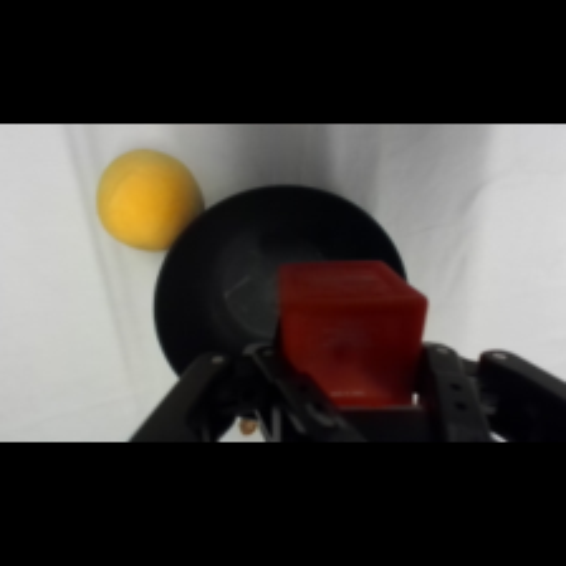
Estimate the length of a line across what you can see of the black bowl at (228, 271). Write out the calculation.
Actual size ≈ 15.0 cm
Opposite edges: (154, 315), (364, 214)
Size in the image = √((364 − 154)² + (315 − 214)²) = 233 px
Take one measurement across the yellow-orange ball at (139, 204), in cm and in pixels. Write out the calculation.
Actual size ≈ 6.3 cm
Opposite edges: (110, 234), (180, 164)
Size in the image = √((180 − 110)² + (234 − 164)²) = 99 px
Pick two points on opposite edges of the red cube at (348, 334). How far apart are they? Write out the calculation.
Actual size ≈ 5.3 cm
Opposite edges: (281, 334), (420, 334)
Size in the image = 420 − 281 = 139 px
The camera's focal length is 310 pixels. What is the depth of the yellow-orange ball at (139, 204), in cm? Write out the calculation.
Depth = focal length × actual size ÷ size in the image = 310 × 6.3 ÷ 99 = 19.7 cm
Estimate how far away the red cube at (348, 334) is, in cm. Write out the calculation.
Depth = focal length × actual size ÷ size in the image = 310 × 5.3 ÷ 139 = 11.8 cm
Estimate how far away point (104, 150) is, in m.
0.227
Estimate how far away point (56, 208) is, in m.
0.237
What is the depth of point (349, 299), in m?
0.115
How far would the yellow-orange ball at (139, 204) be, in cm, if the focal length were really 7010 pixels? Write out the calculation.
Depth = focal length × actual size ÷ size in the image = 7010 × 6.3 ÷ 99 = 446.1 cm
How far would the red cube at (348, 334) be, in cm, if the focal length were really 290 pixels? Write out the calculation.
Depth = focal length × actual size ÷ size in the image = 290 × 5.3 ÷ 139 = 11.1 cm
